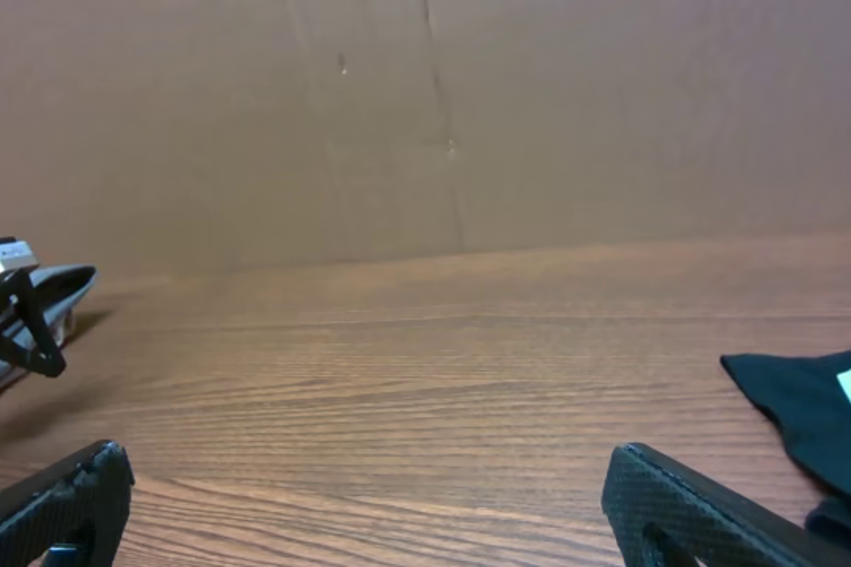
Tell me the sideways offset of the black garment at pixel (813, 411) relative to the end effector. [millimeters] No need to be exact. Just the number. Positive means right.
267
Along the gripper's forward direction, how far do the fingertips have left to the black garment at pixel (813, 411)? [millimeters] No need to be exact. Just the number.
174
